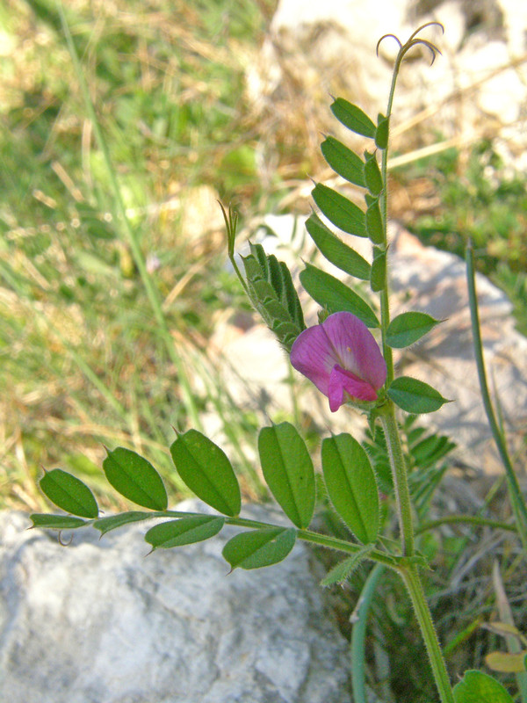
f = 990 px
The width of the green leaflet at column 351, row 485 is one centimetre.
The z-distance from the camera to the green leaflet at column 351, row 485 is nineteen centimetres.
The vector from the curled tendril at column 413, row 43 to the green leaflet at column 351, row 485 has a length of eight centimetres.
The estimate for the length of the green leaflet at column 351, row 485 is two centimetres.
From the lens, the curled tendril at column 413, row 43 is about eighteen centimetres away.
